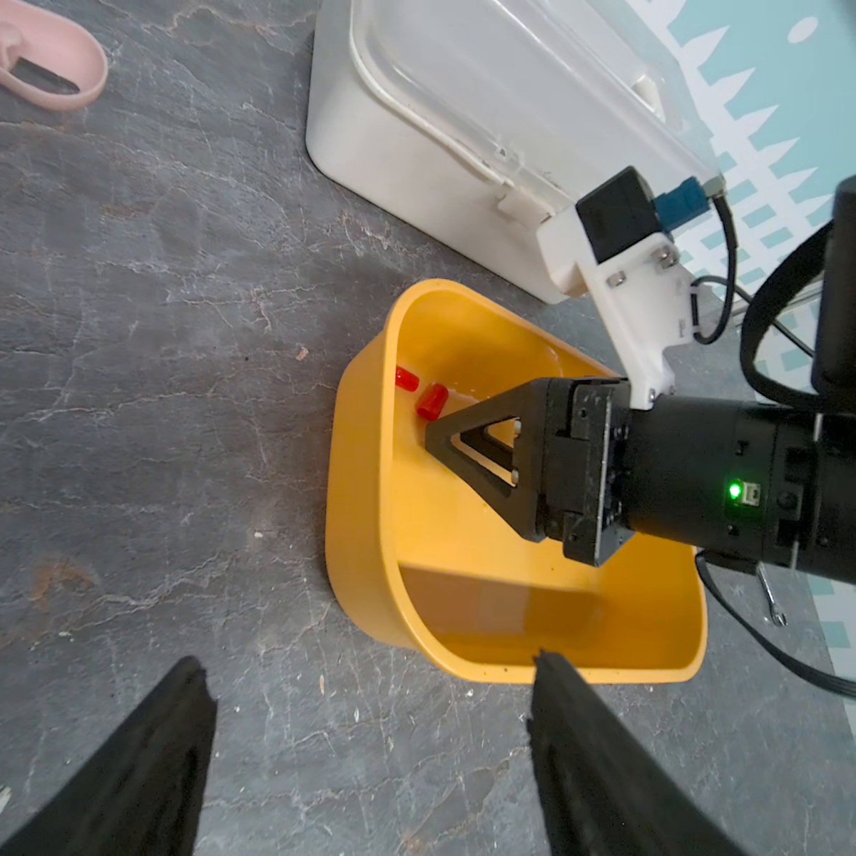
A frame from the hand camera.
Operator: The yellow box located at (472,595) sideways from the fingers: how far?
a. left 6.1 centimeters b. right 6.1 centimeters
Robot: b. right 6.1 centimeters
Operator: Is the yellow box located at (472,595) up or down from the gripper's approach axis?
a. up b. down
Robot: b. down
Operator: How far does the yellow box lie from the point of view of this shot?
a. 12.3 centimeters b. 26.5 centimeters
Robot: b. 26.5 centimeters
